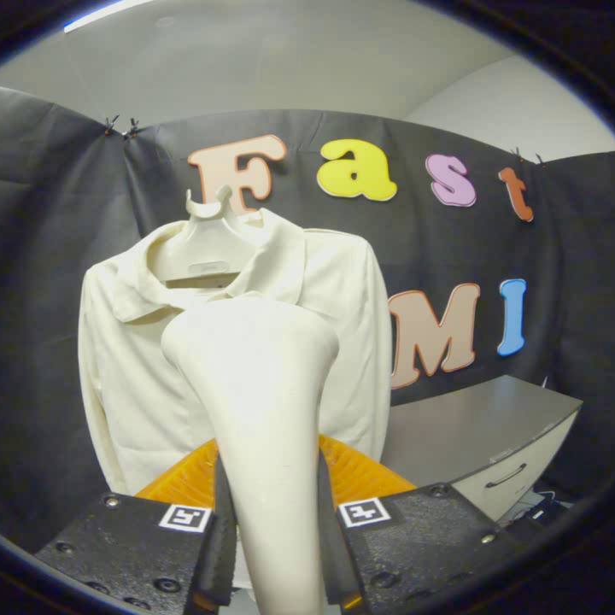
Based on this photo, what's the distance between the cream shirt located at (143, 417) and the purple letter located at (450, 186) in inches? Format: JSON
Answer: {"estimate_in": 41.1}
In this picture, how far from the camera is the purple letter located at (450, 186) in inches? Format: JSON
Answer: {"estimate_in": 26.9}
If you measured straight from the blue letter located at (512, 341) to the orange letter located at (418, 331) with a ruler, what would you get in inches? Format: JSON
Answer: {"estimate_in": 18.3}
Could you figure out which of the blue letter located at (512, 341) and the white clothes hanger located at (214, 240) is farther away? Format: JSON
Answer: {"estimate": "blue letter"}
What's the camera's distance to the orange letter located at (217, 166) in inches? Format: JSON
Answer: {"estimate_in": 26.0}
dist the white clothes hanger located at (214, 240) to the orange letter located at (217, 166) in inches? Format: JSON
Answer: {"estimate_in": 20.7}
